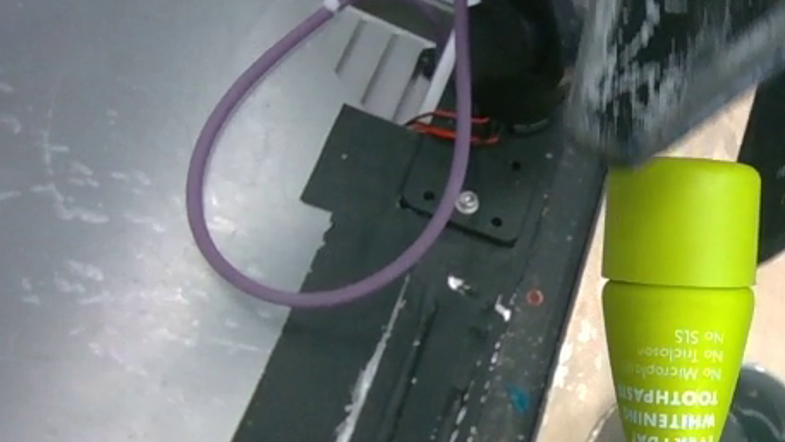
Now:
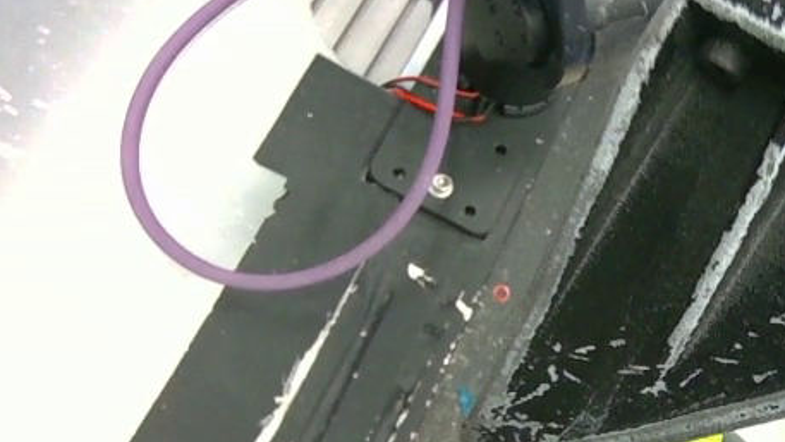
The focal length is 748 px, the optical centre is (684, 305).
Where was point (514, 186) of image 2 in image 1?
[532, 197]
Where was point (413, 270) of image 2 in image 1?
[452, 282]
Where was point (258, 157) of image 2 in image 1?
[304, 198]
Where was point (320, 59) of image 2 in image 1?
[347, 108]
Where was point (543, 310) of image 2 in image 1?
moved
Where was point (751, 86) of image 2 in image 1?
moved
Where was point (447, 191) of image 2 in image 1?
[473, 207]
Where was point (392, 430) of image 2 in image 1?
[454, 427]
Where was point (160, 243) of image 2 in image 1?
[230, 280]
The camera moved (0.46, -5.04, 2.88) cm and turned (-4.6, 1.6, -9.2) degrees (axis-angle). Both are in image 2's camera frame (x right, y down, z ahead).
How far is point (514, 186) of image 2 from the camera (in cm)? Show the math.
Same point in image 1: (532, 197)
Lens distortion: small
Corrected for the turn = (532, 197) rotated by (4.6, -1.6, 9.2) degrees = (532, 109)
Parallax in y = 109 − 186 = -77 px
Pixels from centre = 109 − 305 = -196 px
Depth = (focal length × move down − pixels from centre × move ahead) ÷ parallax = (748 × (-5.04) − (-196) × 2.88) ÷ (-77) = (-3769.92 − (-564.48)) ÷ (-77) = -3205.44 ÷ (-77) = 41.6 cm
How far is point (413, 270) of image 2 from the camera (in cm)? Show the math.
Same point in image 1: (452, 282)
Lens distortion: small
Corrected for the turn = (452, 282) rotated by (4.6, -1.6, 9.2) degrees = (439, 182)
Parallax in y = 182 − 270 = -88 px
Pixels from centre = 182 − 305 = -123 px
Depth = (focal length × move down − pixels from centre × move ahead) ÷ parallax = (748 × (-5.04) − (-123) × 2.88) ÷ (-88) = (-3769.92 − (-354.24)) ÷ (-88) = -3415.68 ÷ (-88) = 38.8 cm
